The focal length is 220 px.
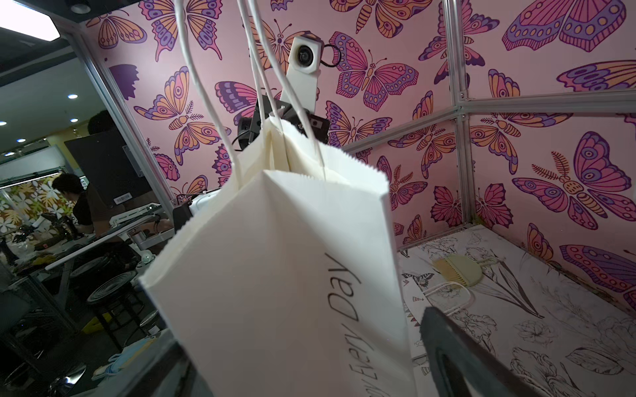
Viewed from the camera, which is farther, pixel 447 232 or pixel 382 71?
pixel 447 232

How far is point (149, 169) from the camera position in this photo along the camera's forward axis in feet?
2.347

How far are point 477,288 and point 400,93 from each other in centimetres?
57.6

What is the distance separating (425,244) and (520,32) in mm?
593

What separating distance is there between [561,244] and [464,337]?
30.04 inches

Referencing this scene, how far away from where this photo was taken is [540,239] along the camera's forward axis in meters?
0.615

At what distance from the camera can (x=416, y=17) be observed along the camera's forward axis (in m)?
0.662

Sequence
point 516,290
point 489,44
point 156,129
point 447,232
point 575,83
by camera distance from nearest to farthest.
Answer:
1. point 575,83
2. point 516,290
3. point 489,44
4. point 156,129
5. point 447,232

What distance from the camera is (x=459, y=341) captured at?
0.241 feet

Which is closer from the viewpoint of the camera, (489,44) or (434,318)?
(434,318)

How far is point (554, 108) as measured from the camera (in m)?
0.458

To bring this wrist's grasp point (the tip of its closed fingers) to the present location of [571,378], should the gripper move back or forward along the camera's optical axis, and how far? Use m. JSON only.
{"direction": "forward", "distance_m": 0.296}

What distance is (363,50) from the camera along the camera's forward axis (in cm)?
67.8

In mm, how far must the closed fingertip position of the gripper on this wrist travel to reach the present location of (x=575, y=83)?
673

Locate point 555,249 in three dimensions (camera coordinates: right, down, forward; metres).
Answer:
(0.636, 0.135, 0.584)

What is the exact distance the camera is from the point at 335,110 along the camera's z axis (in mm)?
724

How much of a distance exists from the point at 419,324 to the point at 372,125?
555mm

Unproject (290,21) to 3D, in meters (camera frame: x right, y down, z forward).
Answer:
(-0.064, -0.465, 0.643)

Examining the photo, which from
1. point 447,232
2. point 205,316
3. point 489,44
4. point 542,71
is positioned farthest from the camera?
point 447,232

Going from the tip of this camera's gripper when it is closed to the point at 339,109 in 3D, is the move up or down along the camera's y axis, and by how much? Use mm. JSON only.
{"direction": "up", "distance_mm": 308}

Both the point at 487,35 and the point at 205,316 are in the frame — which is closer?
the point at 205,316

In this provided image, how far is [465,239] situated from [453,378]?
0.826m

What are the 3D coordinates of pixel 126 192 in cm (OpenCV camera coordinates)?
(-66.3, -0.9, 79.5)

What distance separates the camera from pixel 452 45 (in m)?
0.676

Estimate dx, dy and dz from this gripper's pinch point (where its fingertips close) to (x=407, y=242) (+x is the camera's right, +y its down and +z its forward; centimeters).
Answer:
(37.8, 12.6, 79.7)

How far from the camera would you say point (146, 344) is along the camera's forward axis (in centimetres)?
76.3

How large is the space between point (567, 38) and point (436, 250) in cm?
56.4
